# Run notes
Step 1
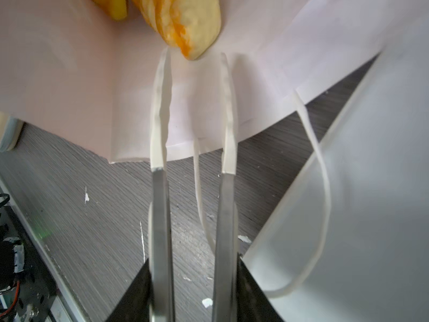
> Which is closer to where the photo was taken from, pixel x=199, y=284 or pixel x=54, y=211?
Pixel x=199, y=284.
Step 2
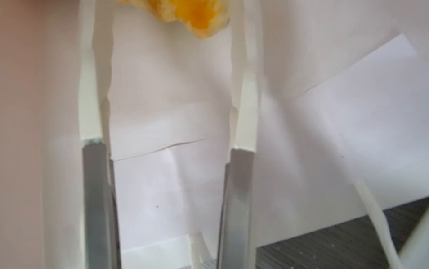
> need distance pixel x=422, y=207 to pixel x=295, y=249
Around 55 millimetres.
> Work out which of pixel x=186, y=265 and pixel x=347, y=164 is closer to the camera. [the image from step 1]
Pixel x=347, y=164.
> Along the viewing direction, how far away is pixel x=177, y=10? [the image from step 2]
Around 143 millimetres.
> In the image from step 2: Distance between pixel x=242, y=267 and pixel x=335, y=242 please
Around 84 millimetres.
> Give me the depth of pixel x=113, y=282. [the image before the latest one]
Around 190 millimetres.
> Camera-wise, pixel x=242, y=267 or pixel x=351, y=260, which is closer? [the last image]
Pixel x=242, y=267.
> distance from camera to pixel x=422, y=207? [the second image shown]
Around 144 millimetres.
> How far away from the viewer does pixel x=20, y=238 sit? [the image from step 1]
Around 242 millimetres.
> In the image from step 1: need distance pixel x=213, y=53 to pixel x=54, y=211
Around 296 millimetres.
